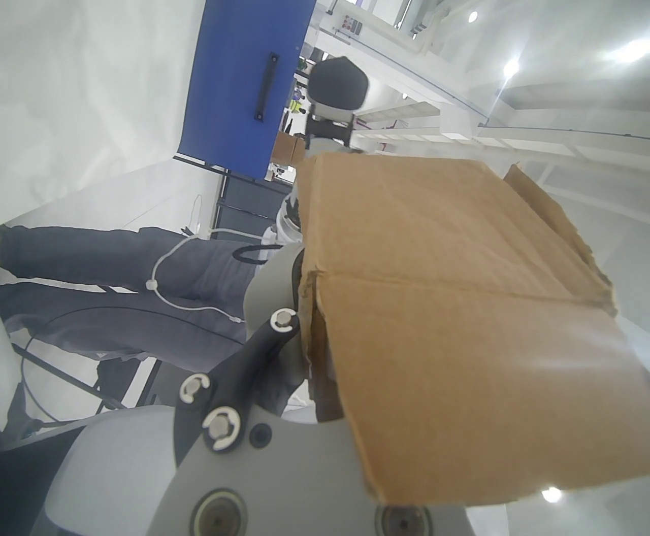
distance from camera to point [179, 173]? Roughly 2.370 m from the viewpoint.
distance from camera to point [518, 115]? Roughly 4.583 m from the viewpoint.
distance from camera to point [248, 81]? Roughly 0.513 m from the viewpoint.
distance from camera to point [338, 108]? Roughly 0.236 m from the viewpoint.
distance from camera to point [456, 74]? Roughly 4.755 m from the viewpoint.
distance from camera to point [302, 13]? Roughly 0.488 m from the viewpoint.
